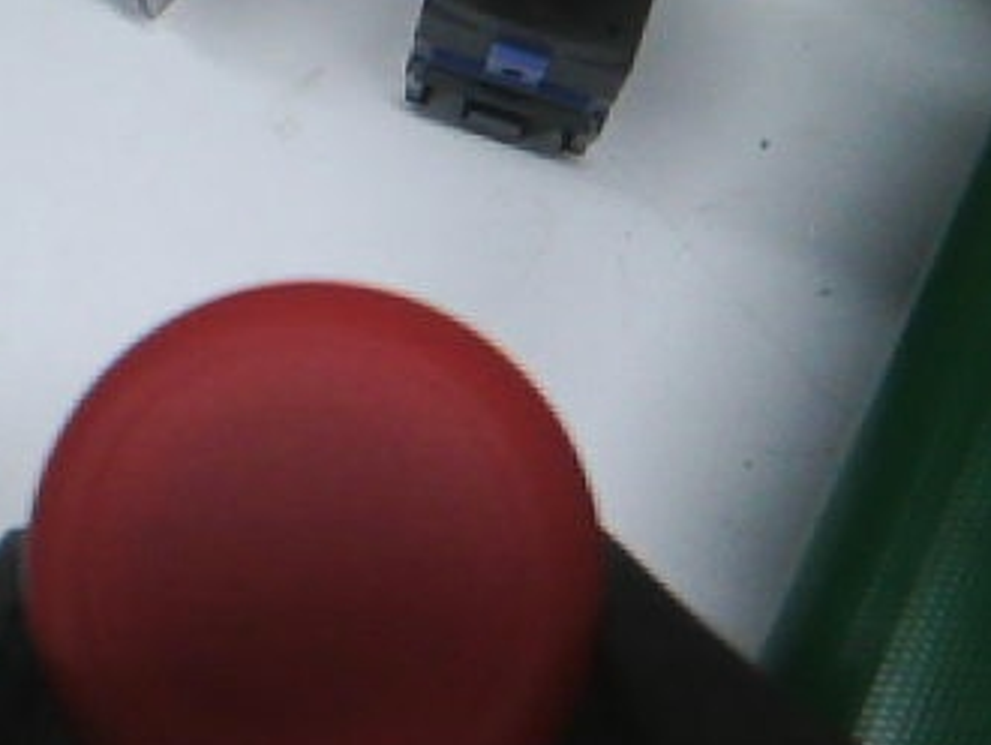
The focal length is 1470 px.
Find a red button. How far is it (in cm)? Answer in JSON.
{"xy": [316, 560], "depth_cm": 9.8}
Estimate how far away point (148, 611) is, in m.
0.098
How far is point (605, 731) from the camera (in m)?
0.099
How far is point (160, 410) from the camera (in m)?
0.101
